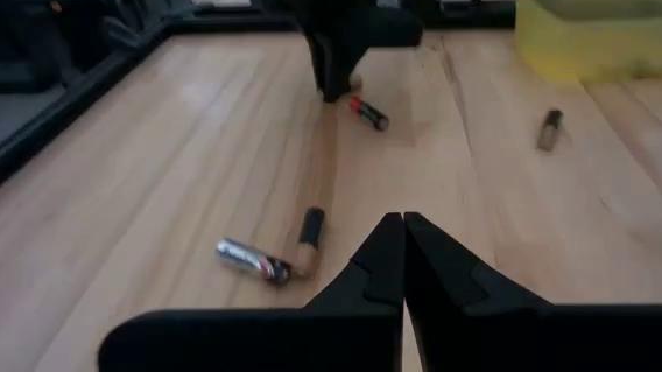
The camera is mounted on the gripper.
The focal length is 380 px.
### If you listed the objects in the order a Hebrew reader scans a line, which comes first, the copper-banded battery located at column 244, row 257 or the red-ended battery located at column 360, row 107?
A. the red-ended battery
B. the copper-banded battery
A. the red-ended battery

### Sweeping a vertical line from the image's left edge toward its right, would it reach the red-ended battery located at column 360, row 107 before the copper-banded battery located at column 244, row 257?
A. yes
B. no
B. no

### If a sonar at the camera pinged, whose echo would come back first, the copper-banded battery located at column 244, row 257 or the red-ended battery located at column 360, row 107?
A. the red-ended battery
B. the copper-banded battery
B. the copper-banded battery

